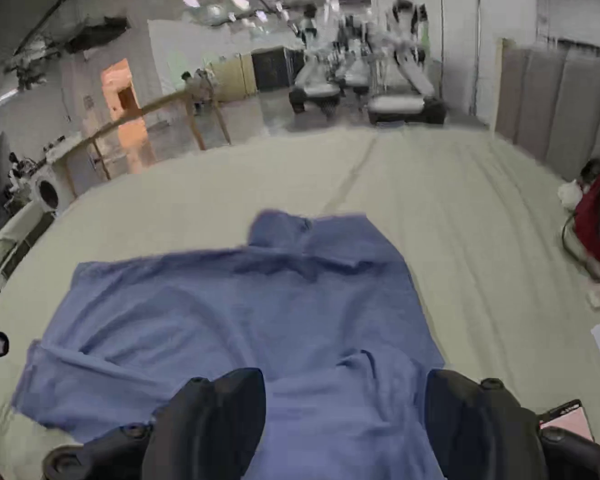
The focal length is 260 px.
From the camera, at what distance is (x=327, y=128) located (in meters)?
2.623

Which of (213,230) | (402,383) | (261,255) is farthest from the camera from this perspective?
(213,230)

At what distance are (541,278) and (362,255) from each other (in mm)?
255

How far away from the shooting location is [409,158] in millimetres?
575

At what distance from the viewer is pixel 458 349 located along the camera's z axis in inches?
8.15

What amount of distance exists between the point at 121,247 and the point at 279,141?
598mm

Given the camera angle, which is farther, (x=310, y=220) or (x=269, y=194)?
(x=269, y=194)

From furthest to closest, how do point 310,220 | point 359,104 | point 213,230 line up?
point 359,104
point 213,230
point 310,220

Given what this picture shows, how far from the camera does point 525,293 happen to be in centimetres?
23.0

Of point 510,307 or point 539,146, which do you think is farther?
point 539,146

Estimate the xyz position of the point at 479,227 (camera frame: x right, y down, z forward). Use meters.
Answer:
(0.278, -0.025, 0.338)

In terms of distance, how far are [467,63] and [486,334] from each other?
11.351 feet

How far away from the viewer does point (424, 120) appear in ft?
6.254

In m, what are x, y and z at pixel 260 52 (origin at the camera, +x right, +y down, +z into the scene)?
(-1.362, -5.374, 6.245)

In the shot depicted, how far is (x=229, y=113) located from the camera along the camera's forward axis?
5128mm

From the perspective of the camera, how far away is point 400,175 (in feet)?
1.669

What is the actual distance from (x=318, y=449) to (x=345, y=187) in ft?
1.449

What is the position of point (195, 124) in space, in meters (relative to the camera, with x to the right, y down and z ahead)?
(-0.773, -0.829, 1.686)

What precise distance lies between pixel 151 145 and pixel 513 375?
6.247 metres

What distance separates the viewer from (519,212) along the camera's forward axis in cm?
34.7

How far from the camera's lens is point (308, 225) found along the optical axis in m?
0.385

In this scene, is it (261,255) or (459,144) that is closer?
(261,255)

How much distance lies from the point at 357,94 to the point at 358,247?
4557 mm
